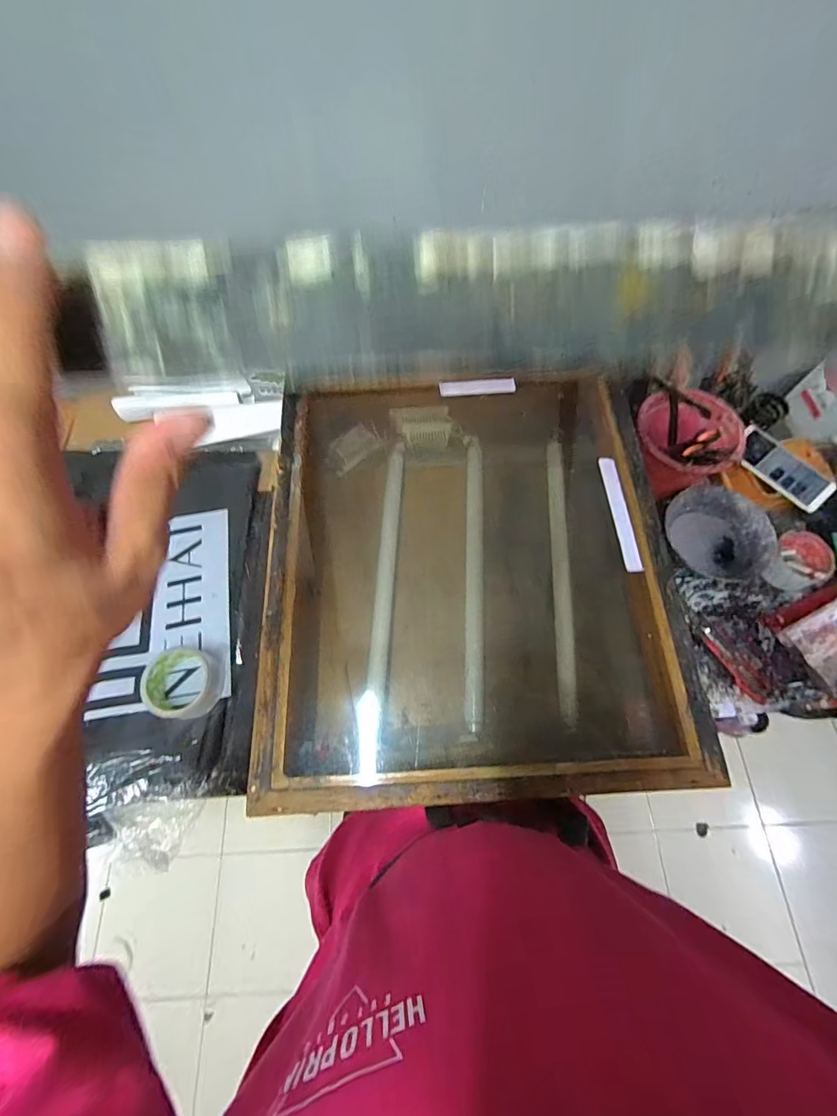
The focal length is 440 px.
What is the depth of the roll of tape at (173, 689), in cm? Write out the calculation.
Opposite edges: (140, 683), (224, 683)
Real size ≈ 11.5 cm
Apparent size = 224 - 140 = 84 px
Distance = focal length · real size / apparent size = 440 · 11.5 / 84 = 60.2 cm
